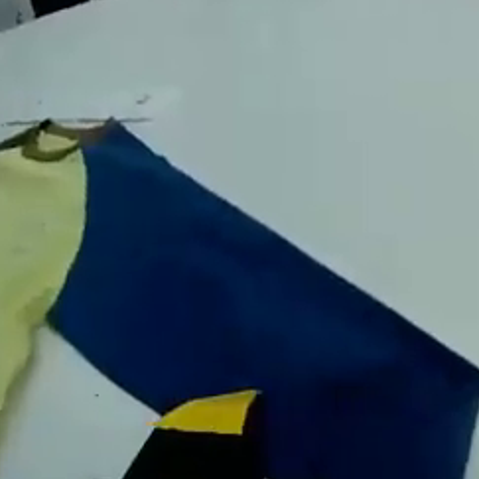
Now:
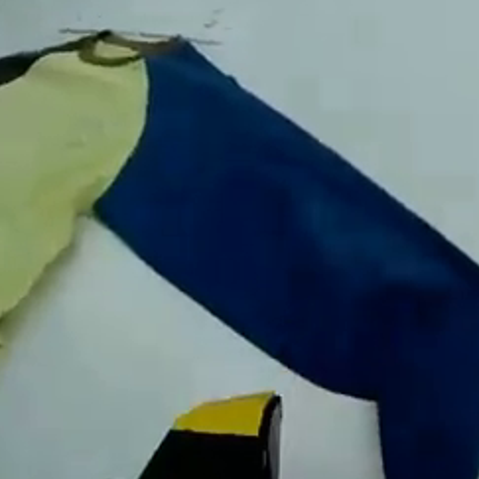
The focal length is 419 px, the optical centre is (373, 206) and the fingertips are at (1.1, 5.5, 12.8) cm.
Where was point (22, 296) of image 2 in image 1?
out of view
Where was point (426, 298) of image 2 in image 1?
[372, 383]
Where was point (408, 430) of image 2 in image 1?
out of view
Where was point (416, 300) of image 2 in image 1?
[362, 386]
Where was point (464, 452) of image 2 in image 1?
out of view
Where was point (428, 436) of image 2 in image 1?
out of view
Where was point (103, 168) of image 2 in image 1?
[49, 276]
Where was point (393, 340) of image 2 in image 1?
[341, 430]
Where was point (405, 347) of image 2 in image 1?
[352, 438]
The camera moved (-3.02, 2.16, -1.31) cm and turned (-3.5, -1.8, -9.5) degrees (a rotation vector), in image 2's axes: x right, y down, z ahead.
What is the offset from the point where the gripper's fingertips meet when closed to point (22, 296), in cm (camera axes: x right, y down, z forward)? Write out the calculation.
Same point in image 1: out of view, so can't triangulate
Estimated depth: about 15.5 cm
Right of the camera: about -17.9 cm
Down from the camera: about 4.6 cm
From the fingertips = (right, down, depth) - fingertips = (-17.9, 4.6, 15.5) - (1.1, 5.5, 12.8) = (-19.0, -0.9, 2.7) cm
Between the fingers? no
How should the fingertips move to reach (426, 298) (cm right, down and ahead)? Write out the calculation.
Same point in image 1: (372, 383)
Lens distortion: large, but it has little effect on this depth
Corrected for the turn = (372, 383) rotated by (3.5, 1.8, 9.5) degrees = (359, 352)
Disparity in x = 359 - 426 = -67 px
Pixels from centre = 359 - 373 = -14 px
Depth = (focal length * move right - pixels from centre * move ahead) / disparity = (419 * (-3.02) - (-14) * (-1.31)) / (-67) = (-1265.38 - 18.34) / (-67) = -1283.72 / (-67) = 19.2 cm
Right of the camera: about 2.5 cm
Down from the camera: about 4.4 cm
From the fingertips = (right, down, depth) - fingertips = (2.5, 4.4, 19.2) - (1.1, 5.5, 12.8) = (1.4, -1.1, 6.4) cm
Between the fingers? no
